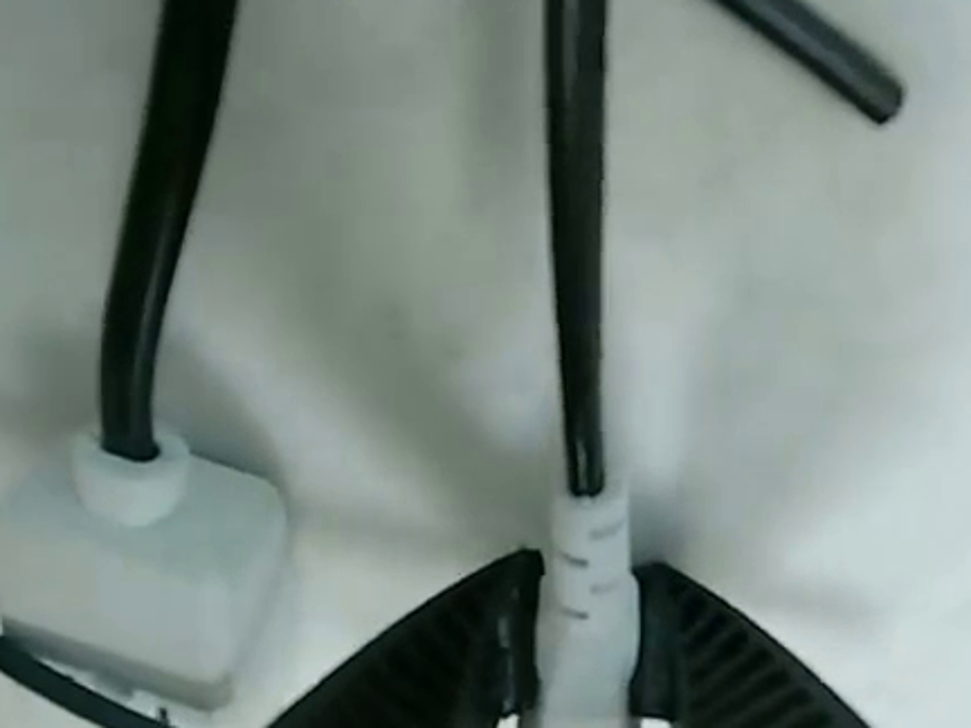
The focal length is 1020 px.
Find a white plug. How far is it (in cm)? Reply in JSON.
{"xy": [138, 569], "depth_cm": 11.3}
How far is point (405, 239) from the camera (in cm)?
10.2
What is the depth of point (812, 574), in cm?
11.7
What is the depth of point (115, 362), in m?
0.106
